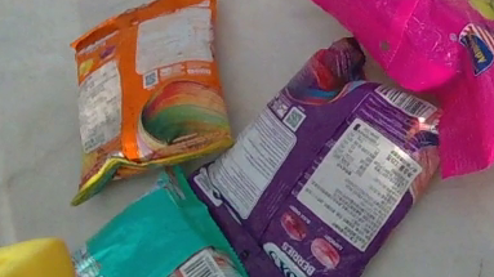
- Would a line sliding down from the top of the photo reach the purple packet located at [312, 187] before the orange packet located at [151, 103]?
[A] yes [B] no
- B
- In the camera image, is it false that the orange packet located at [151, 103] isn't on the purple packet located at [312, 187]'s right?
[A] yes [B] no
- B
